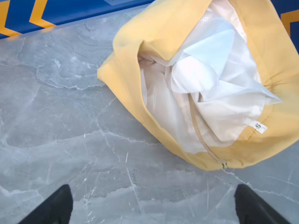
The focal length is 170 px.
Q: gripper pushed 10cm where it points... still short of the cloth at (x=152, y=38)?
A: yes
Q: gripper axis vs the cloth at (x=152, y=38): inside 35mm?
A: no
